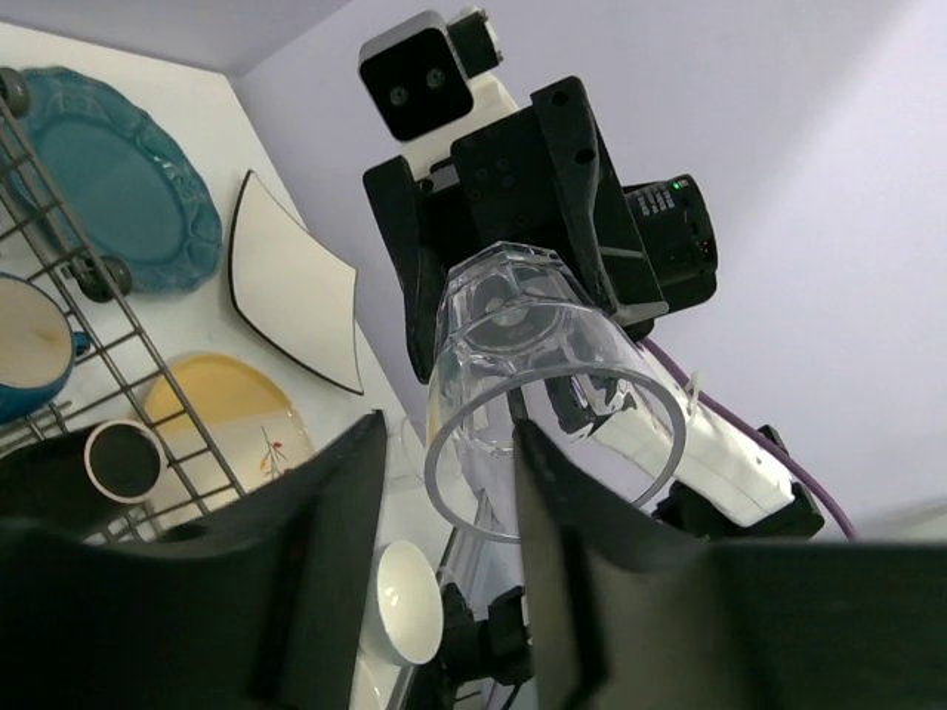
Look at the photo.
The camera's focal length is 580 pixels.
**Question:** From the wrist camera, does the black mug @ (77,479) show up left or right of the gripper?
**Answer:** left

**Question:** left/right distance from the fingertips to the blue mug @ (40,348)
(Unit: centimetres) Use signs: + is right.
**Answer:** -23.4

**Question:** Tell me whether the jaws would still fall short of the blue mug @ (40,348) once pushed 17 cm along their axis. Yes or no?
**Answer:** No

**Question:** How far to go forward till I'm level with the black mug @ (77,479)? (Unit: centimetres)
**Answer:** 5.8

